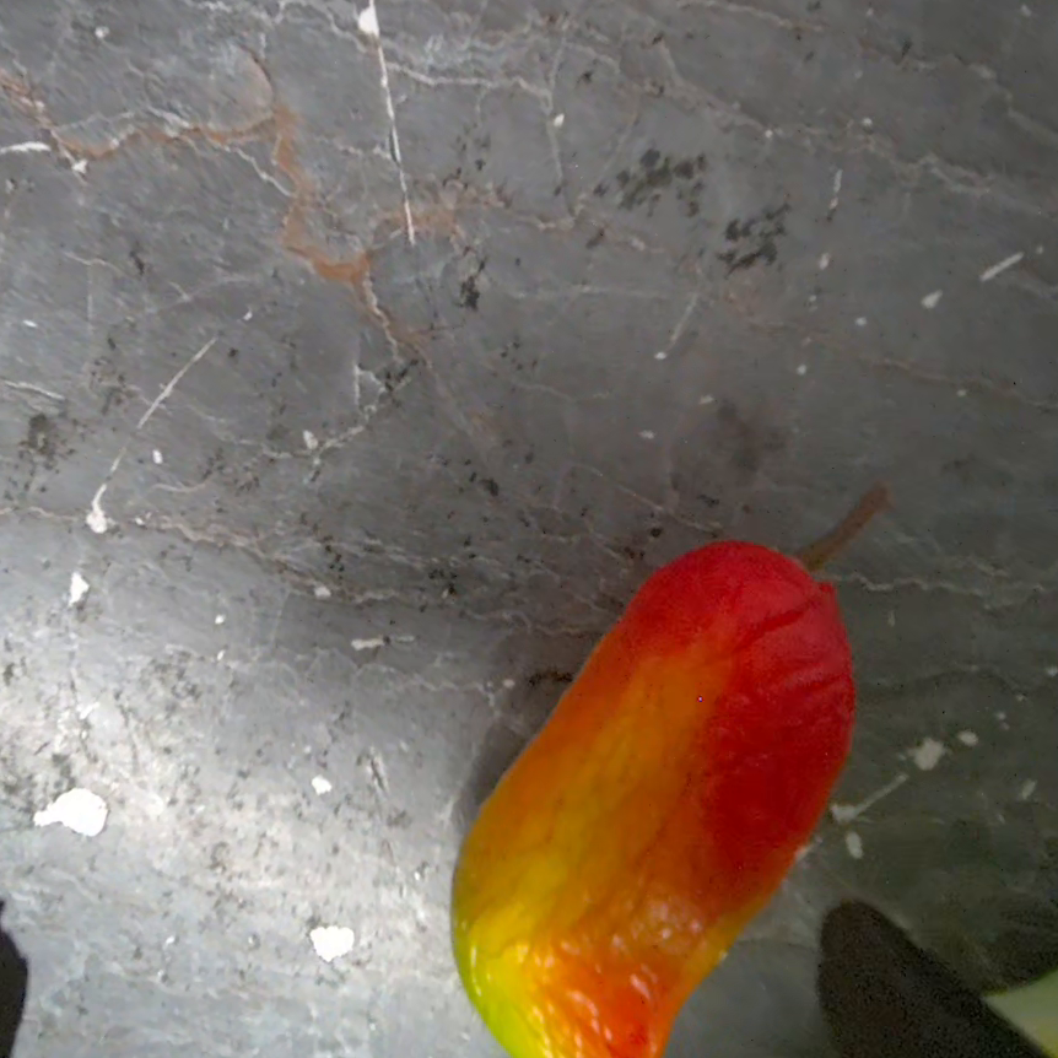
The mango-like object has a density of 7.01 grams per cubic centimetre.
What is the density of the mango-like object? Its density is 7.01 grams per cubic centimetre.
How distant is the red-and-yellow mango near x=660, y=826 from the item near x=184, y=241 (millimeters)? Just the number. 116
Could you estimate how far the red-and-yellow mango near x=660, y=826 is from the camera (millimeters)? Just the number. 120
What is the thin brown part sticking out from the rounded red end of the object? A stem
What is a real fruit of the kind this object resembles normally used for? It is normally used as food.
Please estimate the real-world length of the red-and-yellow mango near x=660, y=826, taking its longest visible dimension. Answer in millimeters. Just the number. 98
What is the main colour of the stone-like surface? Grey
